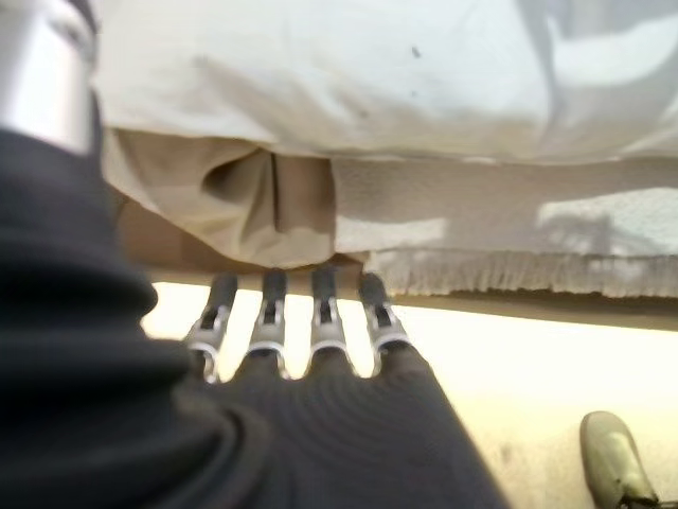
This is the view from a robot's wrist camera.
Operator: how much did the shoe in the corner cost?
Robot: i can't tell the shoe's price from a photo.
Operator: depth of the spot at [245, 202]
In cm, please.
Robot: About 25 cm.
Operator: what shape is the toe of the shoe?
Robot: rounded
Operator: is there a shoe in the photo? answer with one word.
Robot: yes
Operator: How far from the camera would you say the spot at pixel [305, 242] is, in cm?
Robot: About 29 cm.
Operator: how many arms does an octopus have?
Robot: eight arms
